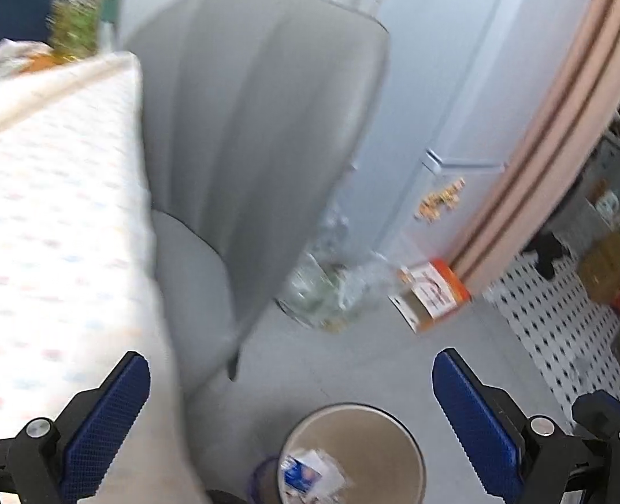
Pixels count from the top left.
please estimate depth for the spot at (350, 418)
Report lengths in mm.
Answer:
The depth is 540 millimetres.
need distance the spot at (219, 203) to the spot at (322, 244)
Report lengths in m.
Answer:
My estimate is 0.59 metres.
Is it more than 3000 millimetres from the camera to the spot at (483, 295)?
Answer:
Nope.
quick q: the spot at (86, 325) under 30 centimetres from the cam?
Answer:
Yep.
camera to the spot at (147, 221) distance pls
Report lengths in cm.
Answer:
Maybe 28 centimetres.
